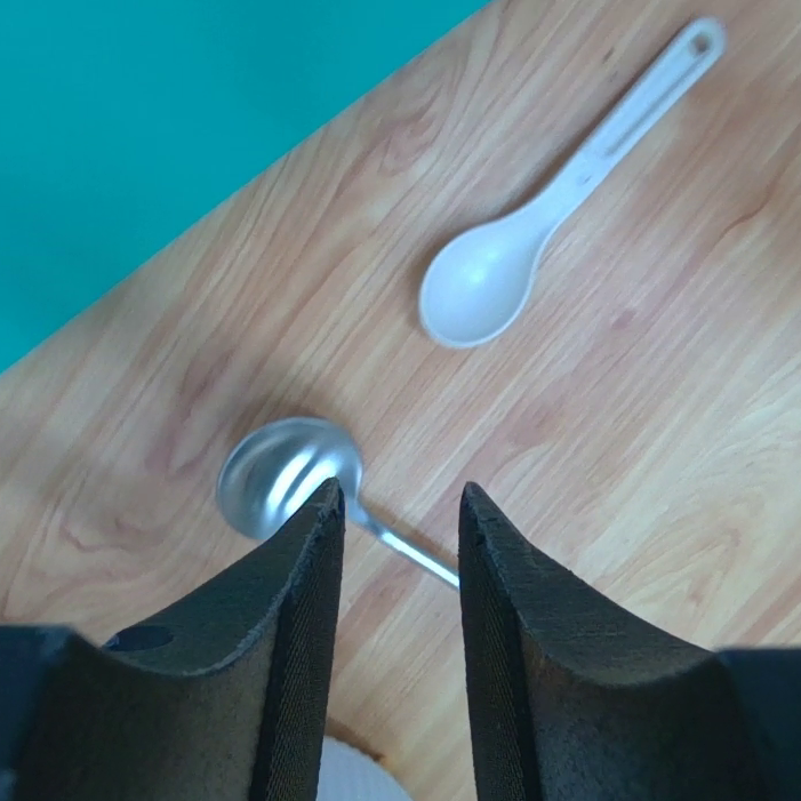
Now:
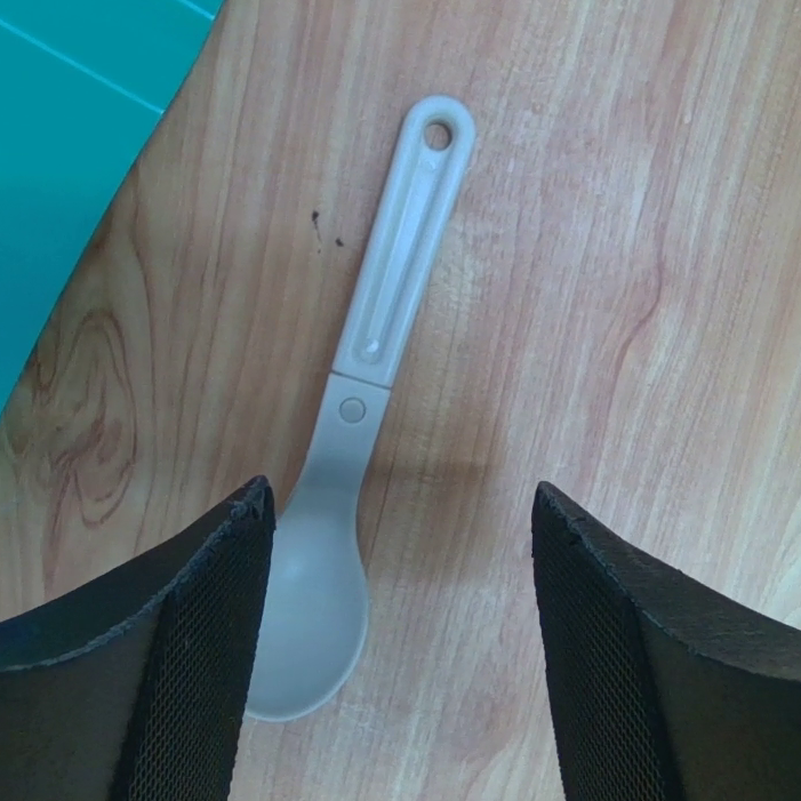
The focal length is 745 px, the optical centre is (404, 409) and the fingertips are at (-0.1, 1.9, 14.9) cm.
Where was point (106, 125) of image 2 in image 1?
out of view
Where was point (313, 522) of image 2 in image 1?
[522, 232]
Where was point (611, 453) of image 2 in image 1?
[693, 285]
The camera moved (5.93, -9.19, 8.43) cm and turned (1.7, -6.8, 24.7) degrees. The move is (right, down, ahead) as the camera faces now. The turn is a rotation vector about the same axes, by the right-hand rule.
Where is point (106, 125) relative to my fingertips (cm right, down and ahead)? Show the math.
In image 1: out of view, so can't triangulate
Depth by eye ≈ 13.9 cm
Right of the camera = (x - centre x) * depth / focal length = (106 - 404) * 13.9 / 745 = -5.6 cm
Down from the camera = (y - centre y) * depth / focal length = (125 - 409) * 13.9 / 745 = -5.3 cm
From the fingertips = (right, down, depth) - fingertips = (-5.6, -5.3, 13.9) - (-0.1, 1.9, 14.9) = (-5.5, -7.2, -1.0) cm
If I closed now, would that point be between the fingertips? no
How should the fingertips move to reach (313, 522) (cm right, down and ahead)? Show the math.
In image 1: (522, 232)
Lens distortion: small
Without the rotation = (522, 232) rotated by (-1.7, 6.8, -24.7) degrees = (529, 199)
Shift in y = 199 - 522 = -323 px
Pixels from centre = 199 - 409 = -210 px
Depth = (focal length * move down - pixels from centre * move ahead) / shift = (745 * (-9.19) - (-210) * 8.43) / (-323) = (-6846.55 - (-1770.3)) / (-323) = -5076.25 / (-323) = 15.7 cm
Right of the camera = (x - centre x) * depth / focal length = (313 - 404) * 15.7 / 745 = -1.9 cm
Down from the camera = (y - centre y) * depth / focal length = (522 - 409) * 15.7 / 745 = 2.4 cm
From the fingertips = (right, down, depth) - fingertips = (-1.9, 2.4, 15.7) - (-0.1, 1.9, 14.9) = (-1.8, 0.5, 0.8) cm
If I closed now, would that point be between the fingertips? yes
